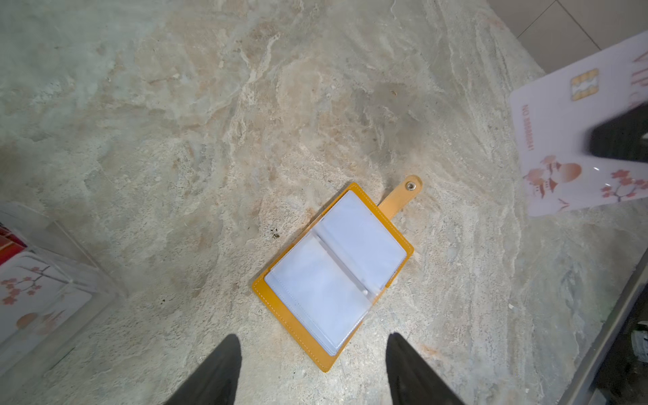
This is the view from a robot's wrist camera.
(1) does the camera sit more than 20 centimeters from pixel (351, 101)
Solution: Yes
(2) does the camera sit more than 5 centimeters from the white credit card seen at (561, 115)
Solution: Yes
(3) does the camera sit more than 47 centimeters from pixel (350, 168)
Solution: No
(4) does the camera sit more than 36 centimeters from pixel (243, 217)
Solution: No
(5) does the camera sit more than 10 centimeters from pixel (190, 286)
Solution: Yes
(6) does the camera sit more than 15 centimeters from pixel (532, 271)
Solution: Yes
